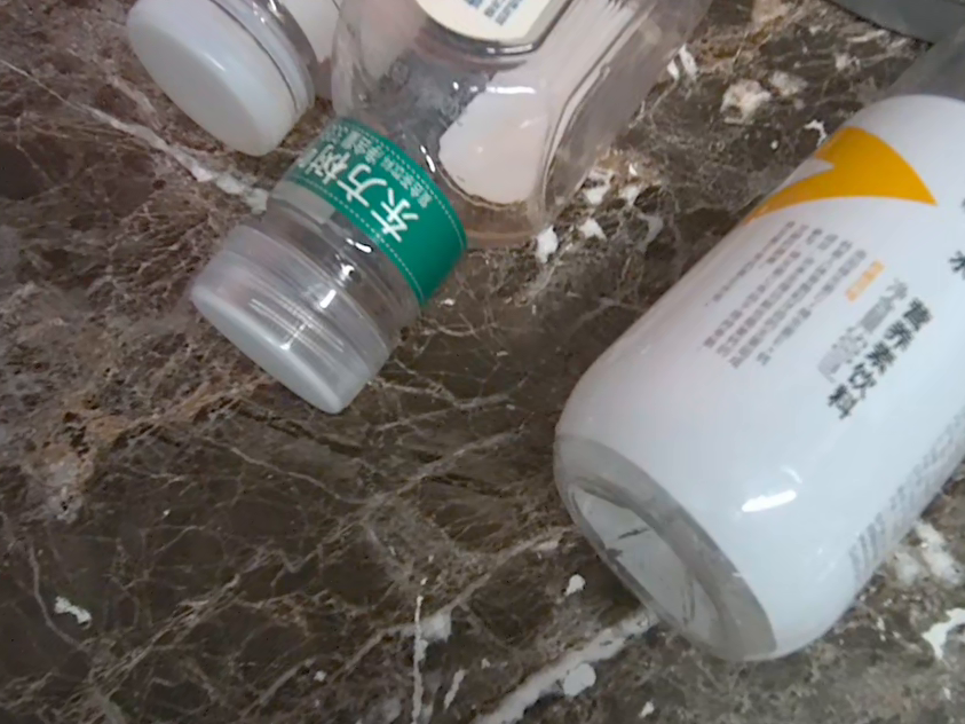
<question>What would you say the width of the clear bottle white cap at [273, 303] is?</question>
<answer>Something like 0.022 metres.</answer>
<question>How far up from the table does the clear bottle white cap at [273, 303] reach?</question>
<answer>It's 0.047 metres tall.</answer>
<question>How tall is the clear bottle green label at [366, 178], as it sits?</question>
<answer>It's 0.049 metres tall.</answer>
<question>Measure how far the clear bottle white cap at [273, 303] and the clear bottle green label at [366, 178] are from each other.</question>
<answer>It comes to 0.032 metres.</answer>
